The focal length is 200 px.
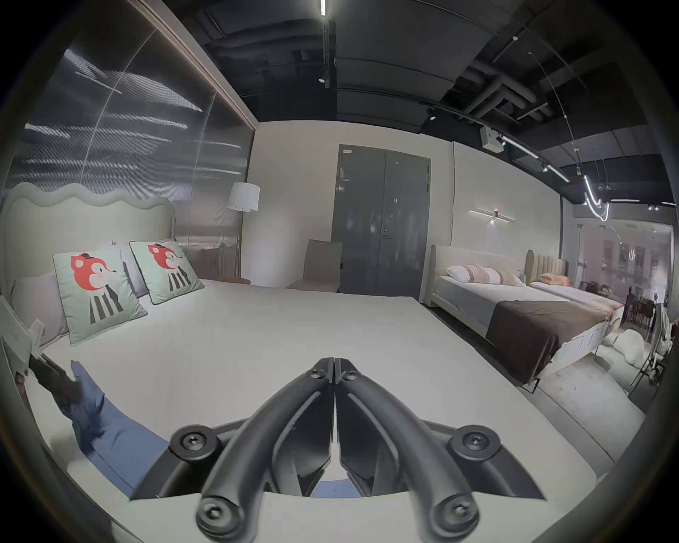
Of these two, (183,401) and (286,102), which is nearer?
(183,401)

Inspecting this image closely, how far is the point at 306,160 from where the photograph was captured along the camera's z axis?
104.18 inches

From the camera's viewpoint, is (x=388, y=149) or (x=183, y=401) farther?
(x=388, y=149)

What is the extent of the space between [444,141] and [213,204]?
11.811 ft

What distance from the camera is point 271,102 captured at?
245.9cm

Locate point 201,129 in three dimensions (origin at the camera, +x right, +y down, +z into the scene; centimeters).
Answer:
(-142.8, -148.6, 139.9)

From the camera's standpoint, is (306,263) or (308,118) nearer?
(306,263)

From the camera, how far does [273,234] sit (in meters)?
2.765

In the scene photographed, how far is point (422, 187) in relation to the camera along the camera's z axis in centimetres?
274.8

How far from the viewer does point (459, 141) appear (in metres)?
2.613

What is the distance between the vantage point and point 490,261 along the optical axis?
8.801 ft

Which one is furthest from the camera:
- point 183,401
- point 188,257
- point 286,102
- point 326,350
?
point 286,102

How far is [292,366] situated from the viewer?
0.521m

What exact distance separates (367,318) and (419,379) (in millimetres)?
468

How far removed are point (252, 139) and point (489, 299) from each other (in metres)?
3.800

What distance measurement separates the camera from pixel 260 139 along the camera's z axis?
8.409 ft

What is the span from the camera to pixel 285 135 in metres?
2.571

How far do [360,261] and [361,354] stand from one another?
234.4cm

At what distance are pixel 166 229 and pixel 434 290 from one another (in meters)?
3.248

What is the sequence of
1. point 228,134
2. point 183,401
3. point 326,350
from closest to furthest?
point 183,401
point 326,350
point 228,134

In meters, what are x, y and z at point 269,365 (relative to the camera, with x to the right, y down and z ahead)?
(-0.196, 0.261, 0.506)

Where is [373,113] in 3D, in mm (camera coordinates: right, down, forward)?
(494, -2309, 2292)

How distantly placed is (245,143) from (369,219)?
2219 mm
